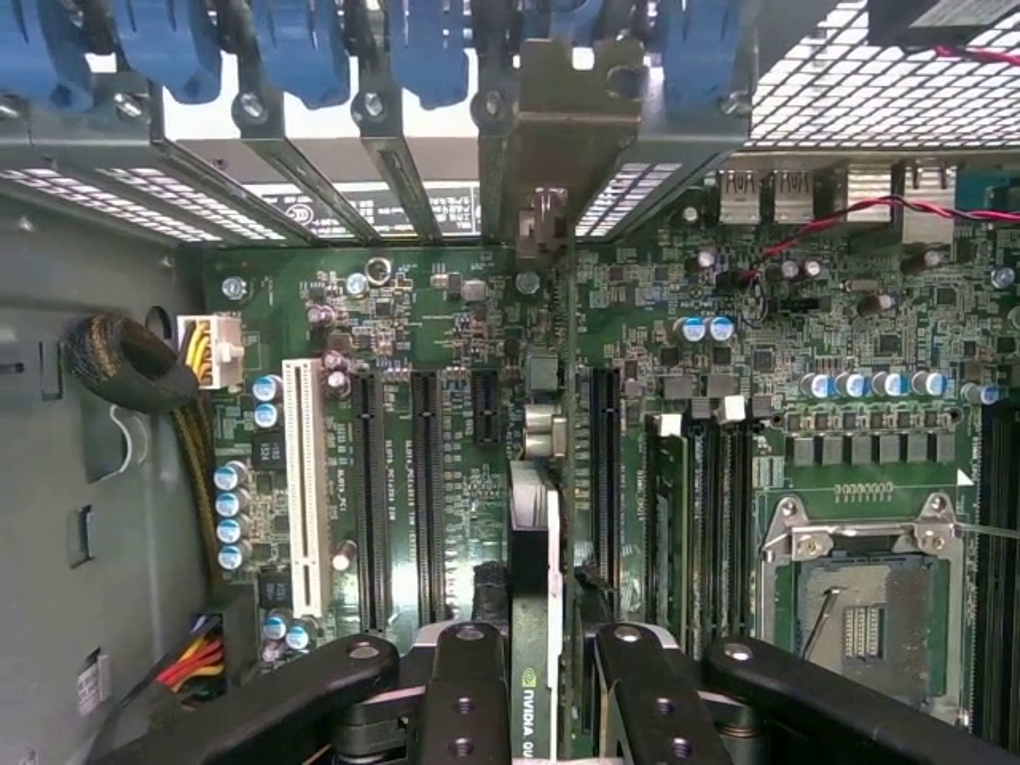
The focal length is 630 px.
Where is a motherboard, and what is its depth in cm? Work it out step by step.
Location: (749, 431)
Edge pixels: (217, 508), (981, 463)
Span in pixels = √((981 - 217)² + (508 - 463)²) = 765 px
Actual span ≈ 27.2 cm
Depth = focal length × actual span / span in pixels = 630 × 27.2 / 765 = 22.4 cm
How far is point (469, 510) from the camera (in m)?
0.221
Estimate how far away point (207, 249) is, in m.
0.211
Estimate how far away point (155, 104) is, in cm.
10.4
